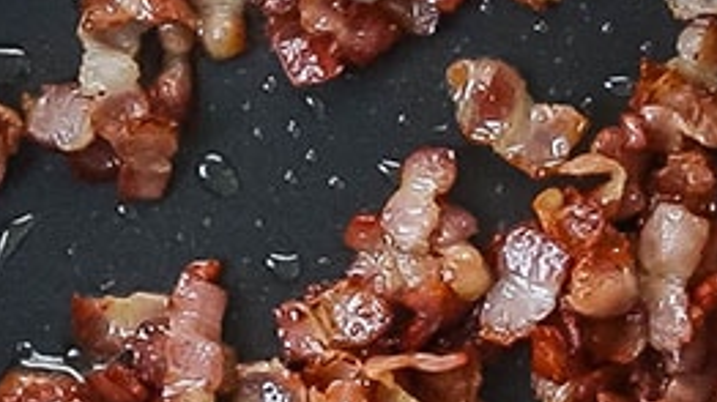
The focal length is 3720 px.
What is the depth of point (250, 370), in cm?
77.1
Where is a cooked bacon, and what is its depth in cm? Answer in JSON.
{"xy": [190, 381], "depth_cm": 76.7}
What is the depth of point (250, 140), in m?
0.775
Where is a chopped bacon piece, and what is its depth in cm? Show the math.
Pixel: (513, 116)
Endpoints: (450, 72), (567, 157)
Size in the image = √((567 - 450)² + (157 - 72)²) = 145 px
Actual size ≈ 3.0 cm
Distance from the camera = focal length · actual size / size in the image = 3720 · 3.0 / 145 = 77.0 cm
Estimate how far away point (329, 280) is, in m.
0.775
